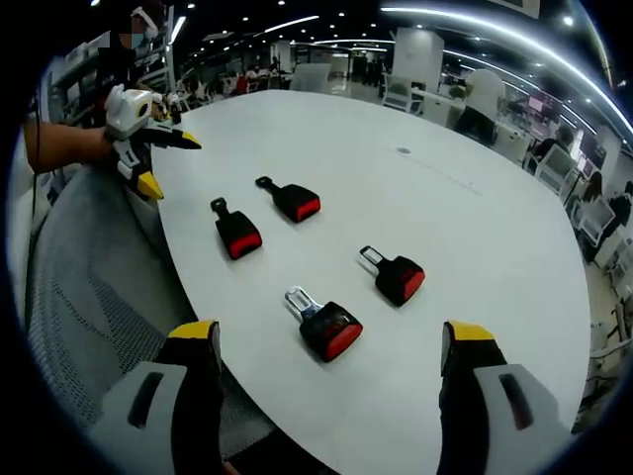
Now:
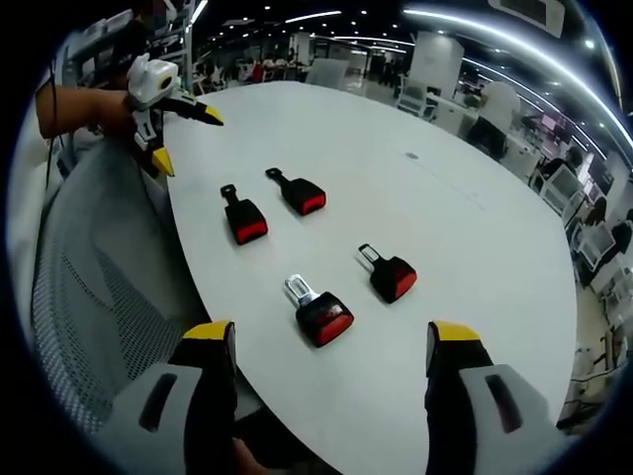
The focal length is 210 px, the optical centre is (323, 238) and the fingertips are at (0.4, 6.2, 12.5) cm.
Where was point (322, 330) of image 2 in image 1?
[329, 344]
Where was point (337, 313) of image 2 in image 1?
[344, 323]
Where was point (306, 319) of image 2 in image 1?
[310, 332]
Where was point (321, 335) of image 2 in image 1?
[329, 350]
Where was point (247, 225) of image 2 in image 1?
[240, 237]
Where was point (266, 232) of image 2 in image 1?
[261, 243]
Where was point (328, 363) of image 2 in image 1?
[338, 377]
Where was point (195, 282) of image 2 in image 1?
[189, 299]
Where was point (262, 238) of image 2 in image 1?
[257, 251]
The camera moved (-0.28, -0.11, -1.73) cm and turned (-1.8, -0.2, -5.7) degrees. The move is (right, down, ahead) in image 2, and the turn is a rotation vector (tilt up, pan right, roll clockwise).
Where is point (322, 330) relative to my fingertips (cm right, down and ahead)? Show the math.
In image 1: (329, 344)
Lens distortion: small
Without the rotation = (329, 344) rotated by (1.8, 0.2, 5.7) degrees = (320, 336)
Disparity in y = 336 - 330 = 6 px, too small to triangulate
Estimated depth ≈ 20.5 cm
Right of the camera ≈ -0.1 cm
Down from the camera ≈ 9.6 cm
From the fingertips = (right, down, depth) - fingertips = (-0.1, 9.6, 20.5) - (0.4, 6.2, 12.5) = (-0.5, 3.4, 8.0) cm
Between the fingers? no
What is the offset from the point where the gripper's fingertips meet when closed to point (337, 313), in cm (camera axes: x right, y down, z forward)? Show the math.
In image 1: (344, 323)
Lens distortion: small
Without the rotation = (344, 323) rotated by (1.8, 0.2, 5.7) degrees = (336, 317)
Disparity in y = 317 - 313 = 4 px, too small to triangulate
Estimated depth ≈ 21.6 cm
Right of the camera ≈ 1.6 cm
Down from the camera ≈ 8.1 cm
From the fingertips = (right, down, depth) - fingertips = (1.6, 8.1, 21.6) - (0.4, 6.2, 12.5) = (1.2, 1.9, 9.1) cm
Between the fingers? no
